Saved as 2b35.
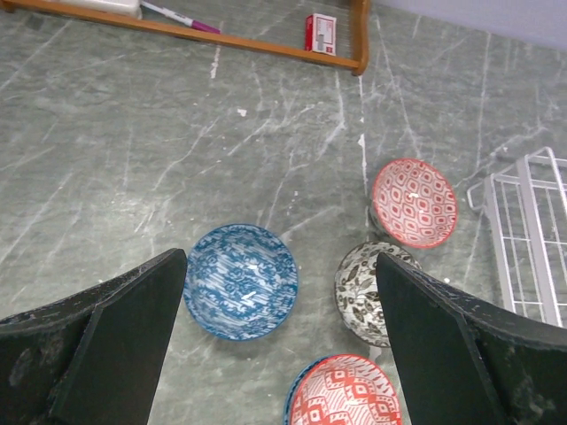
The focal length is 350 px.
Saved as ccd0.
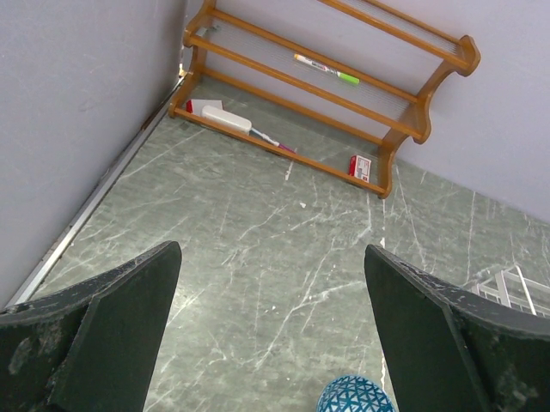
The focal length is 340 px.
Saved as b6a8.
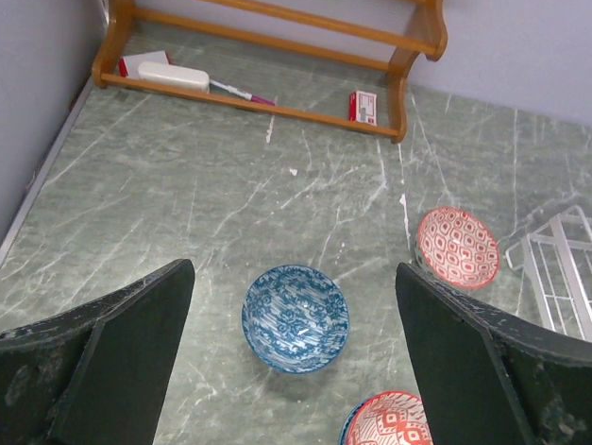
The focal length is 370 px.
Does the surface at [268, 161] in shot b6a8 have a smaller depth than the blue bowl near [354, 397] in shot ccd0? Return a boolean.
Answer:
False
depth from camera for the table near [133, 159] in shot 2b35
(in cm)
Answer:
About 42.2 cm
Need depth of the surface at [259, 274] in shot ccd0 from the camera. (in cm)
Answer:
About 54.6 cm
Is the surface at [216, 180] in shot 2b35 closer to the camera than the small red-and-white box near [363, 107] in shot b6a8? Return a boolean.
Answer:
True
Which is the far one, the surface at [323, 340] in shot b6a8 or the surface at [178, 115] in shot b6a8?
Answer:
The surface at [178, 115] in shot b6a8
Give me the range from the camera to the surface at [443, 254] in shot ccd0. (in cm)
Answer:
About 71.1 cm
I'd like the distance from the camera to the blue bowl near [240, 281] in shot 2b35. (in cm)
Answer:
About 39.9 cm
